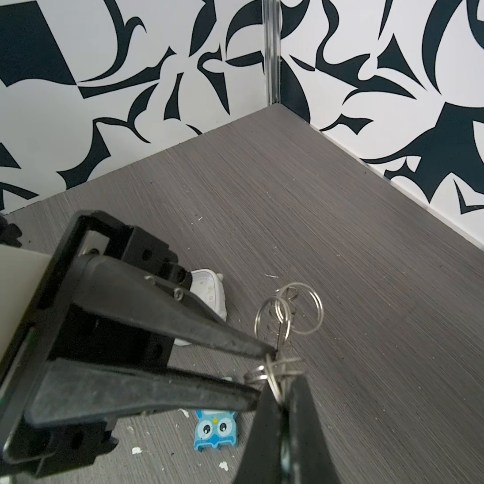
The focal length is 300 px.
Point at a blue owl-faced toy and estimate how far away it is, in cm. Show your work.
Position in the image: (217, 422)
Edges: (195, 430), (236, 430)
Size in the image = 236 - 195 = 41 px
Actual size ≈ 4.9 cm
Distance from the camera = focal length * actual size / size in the image = 300 * 4.9 / 41 = 35.9 cm
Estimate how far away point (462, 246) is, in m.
0.538
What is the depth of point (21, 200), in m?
0.655
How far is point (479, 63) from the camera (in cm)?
45.5
